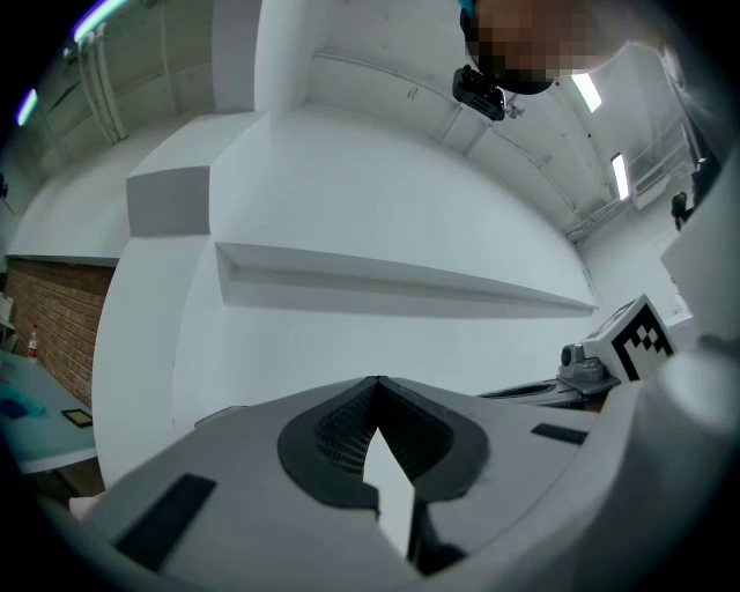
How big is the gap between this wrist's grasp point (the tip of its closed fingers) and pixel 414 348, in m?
0.593

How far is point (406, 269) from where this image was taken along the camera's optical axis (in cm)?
62.9

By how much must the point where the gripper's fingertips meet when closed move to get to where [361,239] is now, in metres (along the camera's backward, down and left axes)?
(-0.456, -0.232, 0.042)

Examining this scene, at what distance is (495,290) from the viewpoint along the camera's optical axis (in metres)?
0.848

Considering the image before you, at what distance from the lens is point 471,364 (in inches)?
27.86

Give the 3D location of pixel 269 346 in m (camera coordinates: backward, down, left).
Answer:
(-0.508, 0.172, 0.330)

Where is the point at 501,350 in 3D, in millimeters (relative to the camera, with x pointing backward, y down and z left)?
(-796, 313, -704)

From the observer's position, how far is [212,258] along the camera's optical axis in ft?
1.354

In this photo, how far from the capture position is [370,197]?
2.181 feet

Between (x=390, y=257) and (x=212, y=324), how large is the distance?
61.6 centimetres

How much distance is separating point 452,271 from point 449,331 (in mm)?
274

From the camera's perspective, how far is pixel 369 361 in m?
0.589

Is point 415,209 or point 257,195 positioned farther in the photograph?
point 415,209

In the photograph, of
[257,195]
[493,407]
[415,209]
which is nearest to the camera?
[493,407]

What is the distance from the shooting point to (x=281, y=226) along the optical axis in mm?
498

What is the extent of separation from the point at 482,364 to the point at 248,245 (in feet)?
3.506

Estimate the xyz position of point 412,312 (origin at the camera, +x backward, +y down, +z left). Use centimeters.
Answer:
(-71.2, 8.0, -16.9)

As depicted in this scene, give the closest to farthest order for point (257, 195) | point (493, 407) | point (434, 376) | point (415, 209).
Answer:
point (493, 407), point (257, 195), point (434, 376), point (415, 209)

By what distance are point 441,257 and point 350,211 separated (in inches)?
15.27

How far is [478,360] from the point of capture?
0.729 meters

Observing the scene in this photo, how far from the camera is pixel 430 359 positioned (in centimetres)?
65.9

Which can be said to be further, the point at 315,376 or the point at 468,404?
the point at 315,376

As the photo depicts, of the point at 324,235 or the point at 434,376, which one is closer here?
the point at 324,235

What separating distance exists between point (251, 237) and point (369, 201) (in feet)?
1.482

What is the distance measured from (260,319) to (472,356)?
2.924ft

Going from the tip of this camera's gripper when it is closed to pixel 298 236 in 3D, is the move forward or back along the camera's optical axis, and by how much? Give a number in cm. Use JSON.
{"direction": "forward", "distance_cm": 39.3}

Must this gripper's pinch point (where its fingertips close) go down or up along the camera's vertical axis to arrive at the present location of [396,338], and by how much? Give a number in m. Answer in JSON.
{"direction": "down", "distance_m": 0.118}
